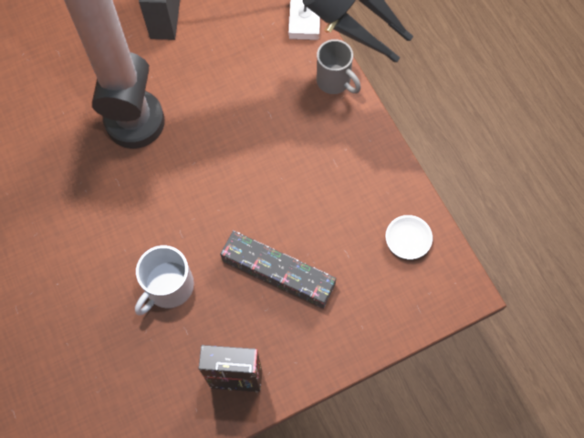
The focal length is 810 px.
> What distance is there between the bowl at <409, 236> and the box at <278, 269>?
0.8ft.
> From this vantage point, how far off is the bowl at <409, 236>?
4.8ft.
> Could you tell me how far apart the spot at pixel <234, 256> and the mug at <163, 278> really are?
0.4ft.
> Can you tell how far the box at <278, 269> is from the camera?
4.6ft.
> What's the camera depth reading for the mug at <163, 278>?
4.7ft.
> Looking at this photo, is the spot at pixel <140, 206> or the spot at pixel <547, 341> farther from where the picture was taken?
The spot at pixel <547, 341>.
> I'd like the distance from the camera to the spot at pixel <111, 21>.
4.0ft.
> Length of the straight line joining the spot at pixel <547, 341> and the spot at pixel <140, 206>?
3.8ft.
